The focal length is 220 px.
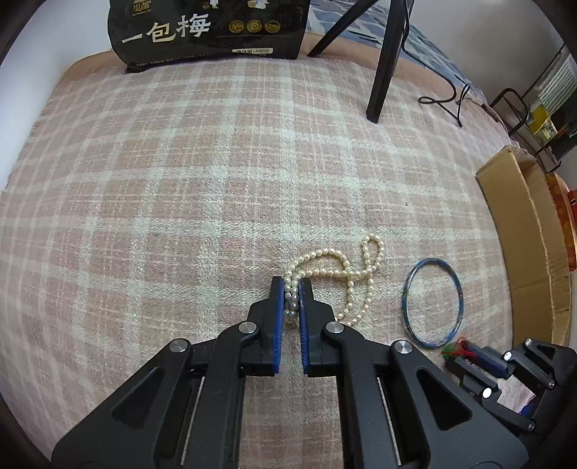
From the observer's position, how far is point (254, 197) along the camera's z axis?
0.141 meters

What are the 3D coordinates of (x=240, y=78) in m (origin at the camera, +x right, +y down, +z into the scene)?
(-0.049, -0.151, 0.185)

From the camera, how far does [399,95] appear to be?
0.719 feet

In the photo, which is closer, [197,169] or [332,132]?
[197,169]

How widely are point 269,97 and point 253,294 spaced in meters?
0.166

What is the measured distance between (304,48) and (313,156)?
202 millimetres

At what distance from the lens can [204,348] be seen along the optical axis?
0.230 ft

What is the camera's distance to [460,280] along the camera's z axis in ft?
0.473

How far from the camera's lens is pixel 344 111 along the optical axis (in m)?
0.186

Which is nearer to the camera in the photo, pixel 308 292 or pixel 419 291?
pixel 308 292

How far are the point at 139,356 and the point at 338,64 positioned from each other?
350 mm

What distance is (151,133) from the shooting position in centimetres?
14.7

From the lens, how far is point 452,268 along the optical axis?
0.480 ft

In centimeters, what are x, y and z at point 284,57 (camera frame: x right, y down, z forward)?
(-0.6, -20.3, 20.9)

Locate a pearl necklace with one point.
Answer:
(339, 271)

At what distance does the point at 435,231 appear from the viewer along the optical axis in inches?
6.11

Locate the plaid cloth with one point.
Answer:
[180,180]

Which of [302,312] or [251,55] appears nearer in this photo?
[302,312]

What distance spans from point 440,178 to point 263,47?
23.8 cm
